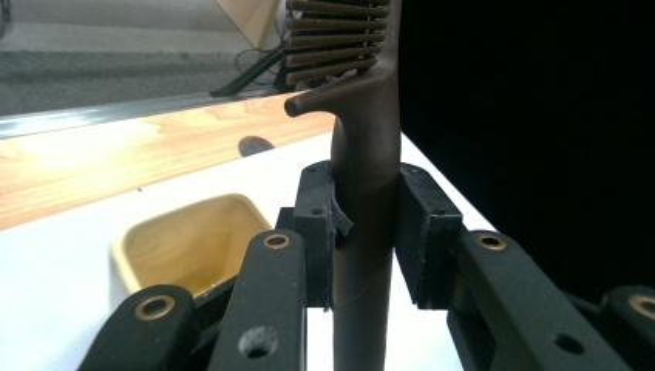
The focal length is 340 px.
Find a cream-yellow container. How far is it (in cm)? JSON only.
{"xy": [183, 248], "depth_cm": 21.3}
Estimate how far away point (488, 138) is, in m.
1.035
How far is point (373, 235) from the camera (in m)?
0.098
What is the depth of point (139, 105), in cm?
124.4
